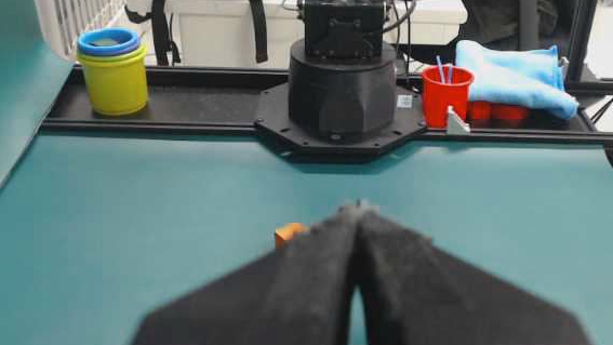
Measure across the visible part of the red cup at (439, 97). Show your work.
Physical size ~ 5.2 cm
Endpoints: (423, 97), (467, 97)
Size in the image = 467 - 423 = 44 px
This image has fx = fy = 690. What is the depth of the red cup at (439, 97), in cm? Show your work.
Distance = focal length * physical size / size in the image = 690 * 5.2 / 44 = 81.5 cm
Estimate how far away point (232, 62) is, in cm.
136.8
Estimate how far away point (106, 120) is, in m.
0.817
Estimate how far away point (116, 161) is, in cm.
75.5
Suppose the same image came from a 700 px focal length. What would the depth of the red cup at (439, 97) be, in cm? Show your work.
Distance = focal length * physical size / size in the image = 700 * 5.2 / 44 = 82.7 cm
